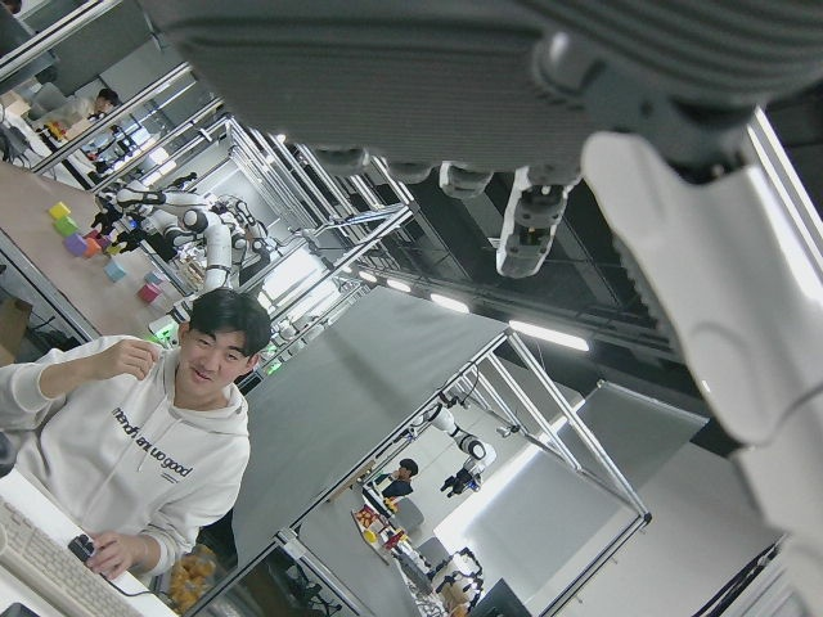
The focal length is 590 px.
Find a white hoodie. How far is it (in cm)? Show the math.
Pixel: (133, 463)
Edges: (20, 364), (231, 506)
Size in the image = sqrt((231 - 20)**2 + (506 - 364)**2) = 254 px
True size ~ 58.0 cm
Depth = focal length * true size / size in the image = 590 * 58.0 / 254 = 134.7 cm
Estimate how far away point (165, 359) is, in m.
1.441
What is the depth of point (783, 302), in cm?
7.0
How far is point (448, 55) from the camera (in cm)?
7.4
